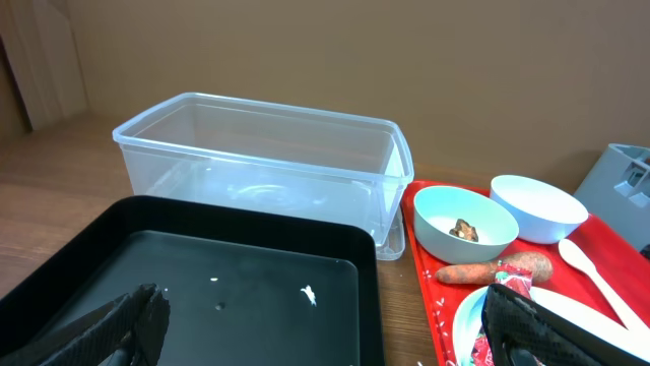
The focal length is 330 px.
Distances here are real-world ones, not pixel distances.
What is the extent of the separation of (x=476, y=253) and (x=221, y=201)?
0.922 feet

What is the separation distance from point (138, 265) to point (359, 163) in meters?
0.323

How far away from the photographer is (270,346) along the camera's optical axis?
10.35 inches

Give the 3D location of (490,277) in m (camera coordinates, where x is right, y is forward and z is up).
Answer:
(0.168, 0.336, -0.095)

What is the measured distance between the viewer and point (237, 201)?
0.363 metres

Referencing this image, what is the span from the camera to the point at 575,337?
0.207ft

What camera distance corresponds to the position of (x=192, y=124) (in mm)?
493

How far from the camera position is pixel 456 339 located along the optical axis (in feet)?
0.885

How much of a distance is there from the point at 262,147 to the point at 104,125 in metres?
0.326

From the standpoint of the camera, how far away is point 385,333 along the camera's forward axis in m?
0.288

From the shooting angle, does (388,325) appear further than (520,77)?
No

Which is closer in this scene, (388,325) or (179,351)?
(179,351)

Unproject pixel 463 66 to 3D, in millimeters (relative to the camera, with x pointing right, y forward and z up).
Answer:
(224, 533, 191)

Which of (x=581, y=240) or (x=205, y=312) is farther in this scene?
(x=581, y=240)

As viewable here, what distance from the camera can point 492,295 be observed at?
9.0 centimetres

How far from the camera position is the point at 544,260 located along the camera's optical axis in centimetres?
34.8

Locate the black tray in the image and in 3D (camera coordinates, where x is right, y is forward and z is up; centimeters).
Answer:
(204, 275), at (-11.7, 31.7, -8.7)

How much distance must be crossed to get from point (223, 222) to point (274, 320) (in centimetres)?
12.2
